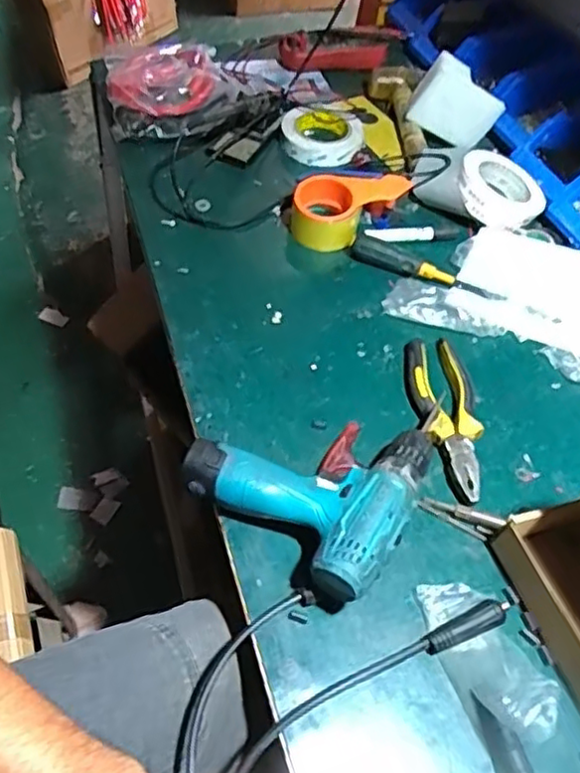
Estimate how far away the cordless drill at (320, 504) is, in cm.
61.7
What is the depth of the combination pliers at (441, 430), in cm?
67.7
